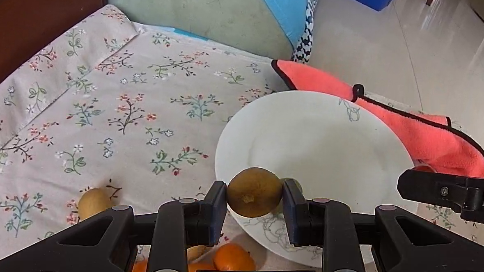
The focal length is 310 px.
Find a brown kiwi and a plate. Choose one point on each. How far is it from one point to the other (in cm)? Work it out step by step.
Brown kiwi: at (253, 197), depth ≈ 13.9 cm
Plate: at (322, 134), depth ≈ 32.6 cm
Offset across the image ≈ 7.4 cm
Depth offset = 32.6 − 13.9 = 18.7 cm
Straight-line distance = √(offset across the image² + depth offset²) = √(7.4² + 18.7²) = 20.1 cm
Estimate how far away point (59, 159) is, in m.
0.246
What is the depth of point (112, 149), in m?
0.270
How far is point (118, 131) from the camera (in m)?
0.286
